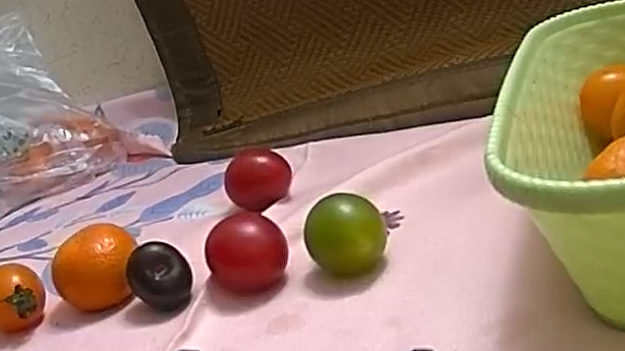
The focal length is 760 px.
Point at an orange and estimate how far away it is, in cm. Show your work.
Pixel: (90, 264)
Endpoints: (88, 311), (95, 224)
Apparent size = sqrt((95 - 88)^2 + (311 - 224)^2) = 87 px
Real size ≈ 3.6 cm
Distance = focal length * real size / apparent size = 760 * 3.6 / 87 = 31.4 cm
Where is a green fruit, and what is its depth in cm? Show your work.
Pixel: (344, 231)
Endpoints: (303, 235), (387, 235)
Apparent size = 387 - 303 = 84 px
Real size ≈ 2.9 cm
Distance = focal length * real size / apparent size = 760 * 2.9 / 84 = 26.2 cm
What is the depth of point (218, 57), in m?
0.511
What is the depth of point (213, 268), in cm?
27.9
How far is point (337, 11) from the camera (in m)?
0.466
